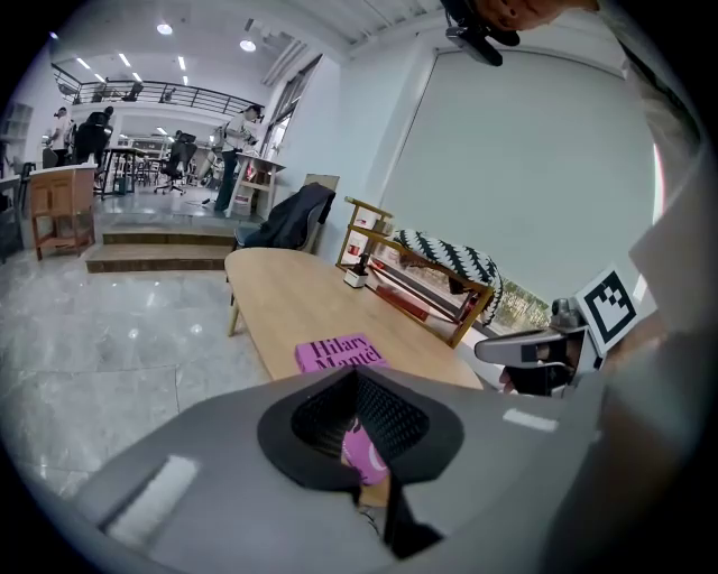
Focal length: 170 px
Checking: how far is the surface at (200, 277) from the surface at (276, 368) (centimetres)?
Roughly 128.1 centimetres
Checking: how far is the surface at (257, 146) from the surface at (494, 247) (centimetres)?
Roughly 629.1 centimetres
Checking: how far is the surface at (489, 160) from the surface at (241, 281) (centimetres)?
Roughly 133.7 centimetres
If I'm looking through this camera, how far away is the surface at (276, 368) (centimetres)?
Roughly 25.2 centimetres
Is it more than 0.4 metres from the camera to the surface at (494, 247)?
Yes
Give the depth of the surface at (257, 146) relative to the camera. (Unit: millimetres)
Roughly 3885 millimetres
